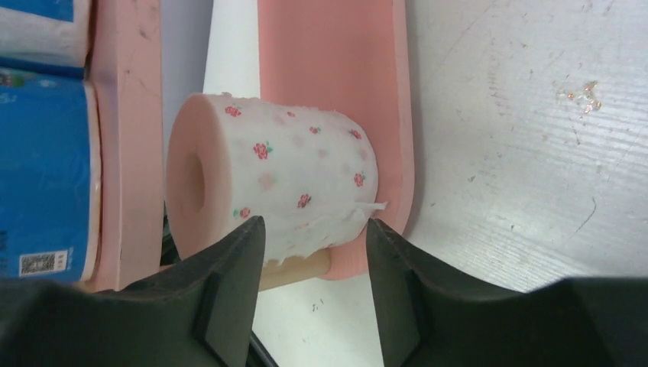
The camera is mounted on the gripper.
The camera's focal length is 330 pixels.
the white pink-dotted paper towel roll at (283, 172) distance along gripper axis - 4 centimeters
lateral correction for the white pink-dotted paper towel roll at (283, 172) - Left
